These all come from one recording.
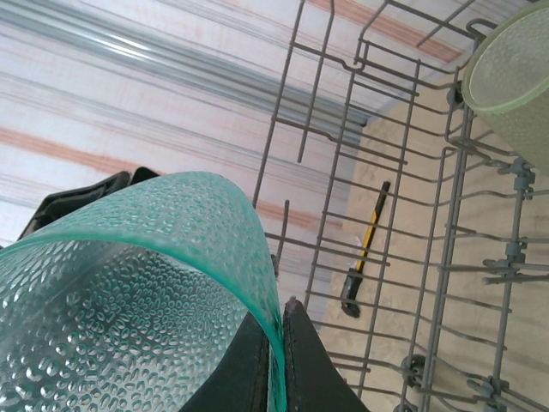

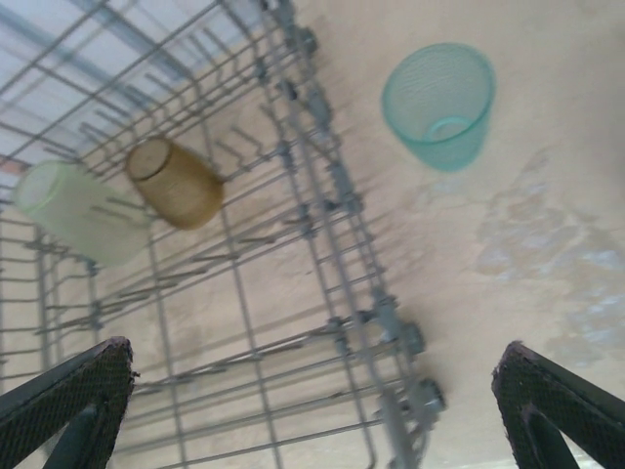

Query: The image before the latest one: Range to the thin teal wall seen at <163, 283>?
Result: Roughly 13.7 cm
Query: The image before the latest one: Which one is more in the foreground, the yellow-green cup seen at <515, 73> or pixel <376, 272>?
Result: The yellow-green cup seen at <515, 73>
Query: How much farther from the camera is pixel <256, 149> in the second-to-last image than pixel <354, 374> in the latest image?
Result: 40.1 cm
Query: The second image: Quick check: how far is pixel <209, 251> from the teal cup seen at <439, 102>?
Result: Roughly 29.6 cm
